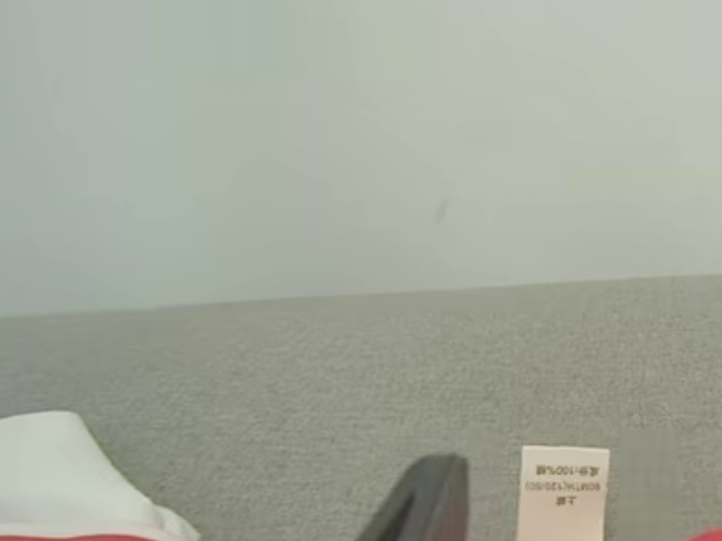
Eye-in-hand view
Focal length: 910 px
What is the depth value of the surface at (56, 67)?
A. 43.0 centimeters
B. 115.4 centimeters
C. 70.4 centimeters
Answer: C. 70.4 centimeters
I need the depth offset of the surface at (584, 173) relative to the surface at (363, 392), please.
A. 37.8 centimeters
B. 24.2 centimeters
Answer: B. 24.2 centimeters
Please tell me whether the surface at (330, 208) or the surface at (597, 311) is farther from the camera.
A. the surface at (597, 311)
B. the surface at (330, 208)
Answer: B. the surface at (330, 208)
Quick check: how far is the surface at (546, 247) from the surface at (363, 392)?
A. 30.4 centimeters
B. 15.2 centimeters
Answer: A. 30.4 centimeters
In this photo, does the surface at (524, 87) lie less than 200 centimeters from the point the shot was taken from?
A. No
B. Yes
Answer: B. Yes
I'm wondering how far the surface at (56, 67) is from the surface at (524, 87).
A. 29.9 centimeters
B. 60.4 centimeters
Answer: A. 29.9 centimeters
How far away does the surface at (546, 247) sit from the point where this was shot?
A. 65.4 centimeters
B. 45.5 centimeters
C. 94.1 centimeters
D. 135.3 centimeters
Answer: A. 65.4 centimeters
